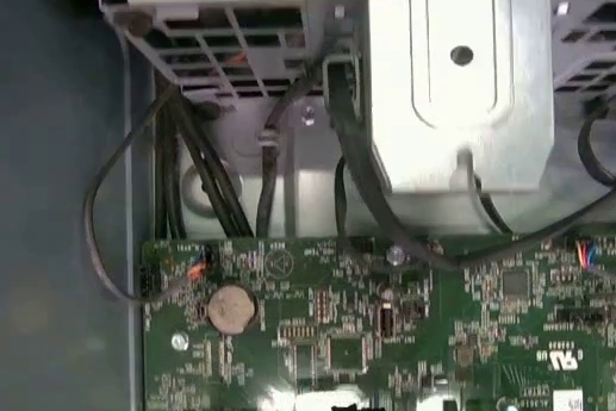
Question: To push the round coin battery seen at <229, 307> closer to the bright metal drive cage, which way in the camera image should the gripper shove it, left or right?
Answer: Right.

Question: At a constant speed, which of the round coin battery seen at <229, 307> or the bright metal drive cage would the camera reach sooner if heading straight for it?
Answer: The bright metal drive cage.

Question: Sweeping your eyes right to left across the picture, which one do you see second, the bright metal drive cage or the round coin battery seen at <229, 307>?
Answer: The round coin battery.

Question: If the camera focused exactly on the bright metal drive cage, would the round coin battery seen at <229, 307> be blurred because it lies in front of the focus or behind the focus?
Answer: Behind the focus.

